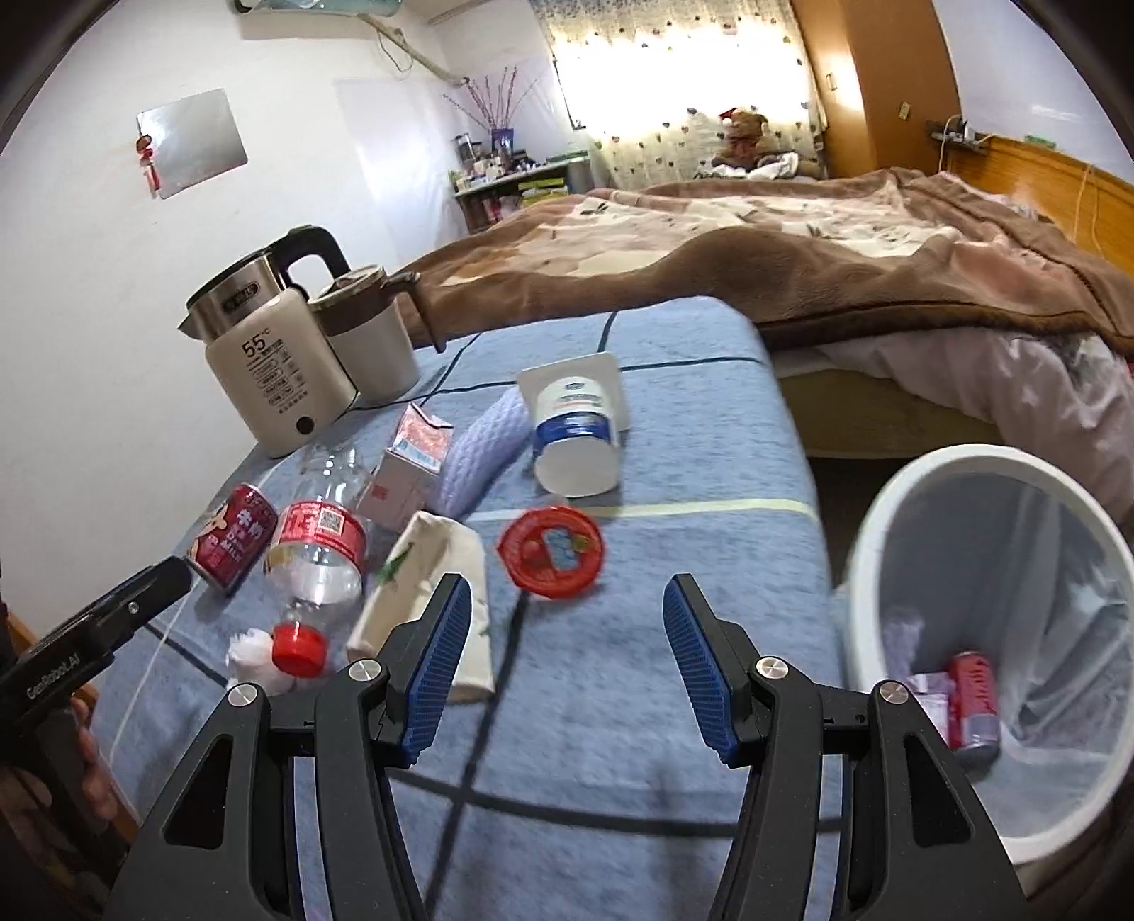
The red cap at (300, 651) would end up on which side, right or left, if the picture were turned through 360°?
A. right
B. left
B. left
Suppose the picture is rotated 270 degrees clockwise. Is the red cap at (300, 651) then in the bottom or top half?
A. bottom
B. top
A. bottom
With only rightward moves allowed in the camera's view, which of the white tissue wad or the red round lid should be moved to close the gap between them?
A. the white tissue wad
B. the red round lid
A. the white tissue wad
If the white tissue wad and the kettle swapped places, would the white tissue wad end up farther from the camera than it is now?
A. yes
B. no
A. yes
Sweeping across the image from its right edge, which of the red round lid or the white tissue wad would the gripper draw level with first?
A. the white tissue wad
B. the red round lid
B. the red round lid
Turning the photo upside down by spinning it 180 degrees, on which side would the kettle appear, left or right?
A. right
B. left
A. right
